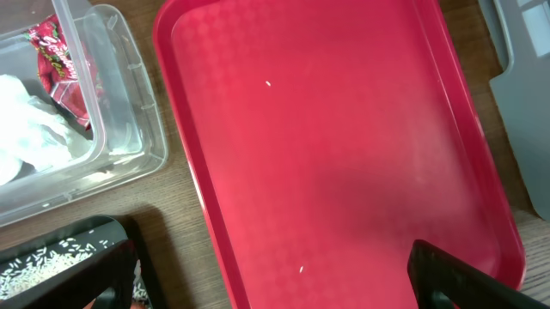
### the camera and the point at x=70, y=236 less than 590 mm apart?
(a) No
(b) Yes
(b)

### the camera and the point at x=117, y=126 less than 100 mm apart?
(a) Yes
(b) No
(b)

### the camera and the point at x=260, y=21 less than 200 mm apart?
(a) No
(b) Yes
(a)

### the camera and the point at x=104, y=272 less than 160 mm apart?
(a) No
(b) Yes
(b)

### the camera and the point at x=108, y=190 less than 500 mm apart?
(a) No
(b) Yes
(b)

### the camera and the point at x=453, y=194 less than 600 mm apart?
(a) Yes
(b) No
(a)

